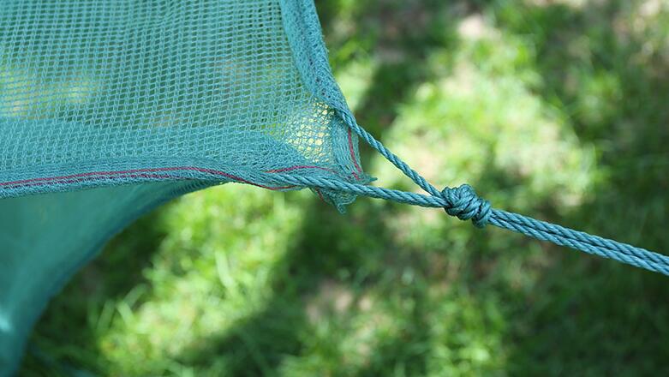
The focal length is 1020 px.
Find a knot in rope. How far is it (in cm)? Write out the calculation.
Position in the image: (467, 205)
Edges: (443, 190), (488, 218)
Apparent size = sqrt((488 - 443)^2 + (218 - 190)^2) = 53 px
Physical size ≈ 2.5 cm
Depth = focal length * physical size / apparent size = 1020 * 2.5 / 53 = 48.1 cm
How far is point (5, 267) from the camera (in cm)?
69.1
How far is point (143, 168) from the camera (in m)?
0.49
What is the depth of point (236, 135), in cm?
50.7
